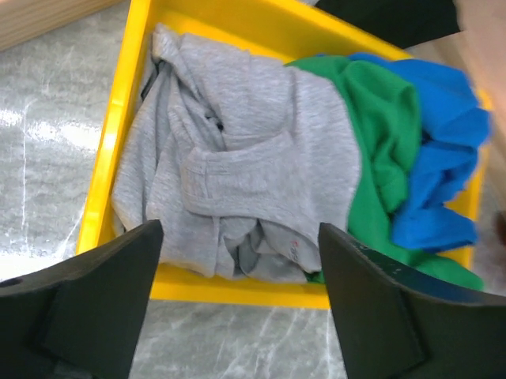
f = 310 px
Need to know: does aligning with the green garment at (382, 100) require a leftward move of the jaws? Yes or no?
no
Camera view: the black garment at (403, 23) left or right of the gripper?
Right!
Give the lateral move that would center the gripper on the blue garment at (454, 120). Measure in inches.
About 6.9 in to the right.
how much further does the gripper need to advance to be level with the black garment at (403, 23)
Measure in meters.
0.193 m from the fingertips.
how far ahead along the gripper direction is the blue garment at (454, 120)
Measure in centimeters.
Estimated 13.1 cm.
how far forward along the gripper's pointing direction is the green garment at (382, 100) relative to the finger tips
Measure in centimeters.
About 12.9 cm.
